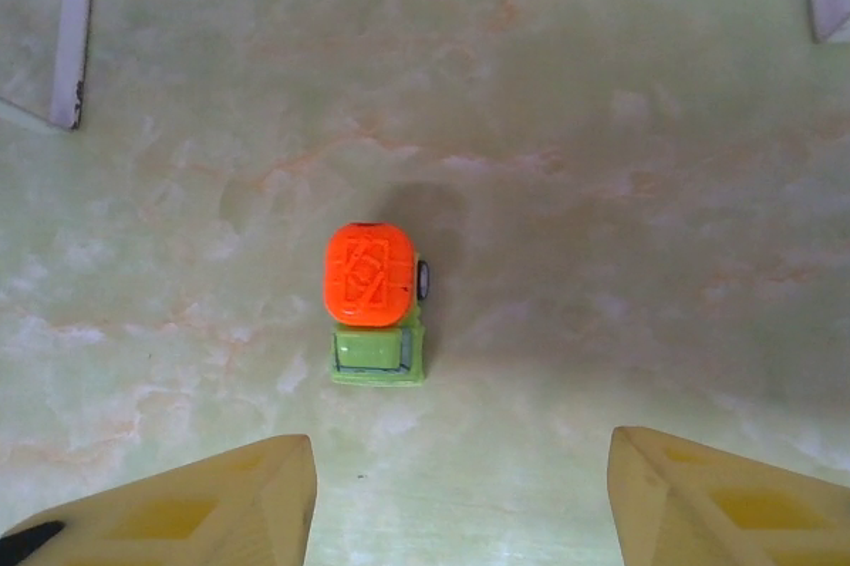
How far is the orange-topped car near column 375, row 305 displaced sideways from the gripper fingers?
Left by 2.3 cm
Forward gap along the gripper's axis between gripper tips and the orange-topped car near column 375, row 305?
6.2 cm
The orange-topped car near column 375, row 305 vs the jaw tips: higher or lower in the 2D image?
Higher
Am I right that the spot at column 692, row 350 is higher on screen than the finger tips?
Yes
